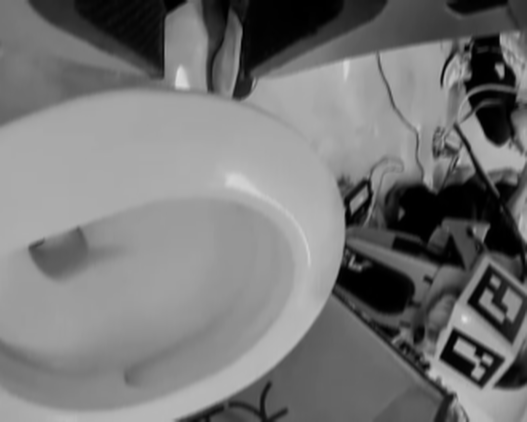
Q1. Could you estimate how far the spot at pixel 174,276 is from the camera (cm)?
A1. Roughly 33.5 cm from the viewpoint.

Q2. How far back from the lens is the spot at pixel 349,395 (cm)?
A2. The spot at pixel 349,395 sits about 36.9 cm away.

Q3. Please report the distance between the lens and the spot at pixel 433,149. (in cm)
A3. I'd say 133.7 cm.

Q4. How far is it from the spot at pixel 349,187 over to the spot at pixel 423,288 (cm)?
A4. My estimate is 73.8 cm.

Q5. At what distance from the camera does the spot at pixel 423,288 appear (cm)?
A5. 21.2 cm, roughly.

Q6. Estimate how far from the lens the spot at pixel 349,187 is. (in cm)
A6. The camera is 91.2 cm from the spot at pixel 349,187.

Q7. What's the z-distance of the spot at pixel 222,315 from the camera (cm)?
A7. About 30.9 cm.

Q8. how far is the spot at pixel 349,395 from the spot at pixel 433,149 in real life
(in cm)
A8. About 146.5 cm, straight-line.

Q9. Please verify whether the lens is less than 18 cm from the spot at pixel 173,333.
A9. No.

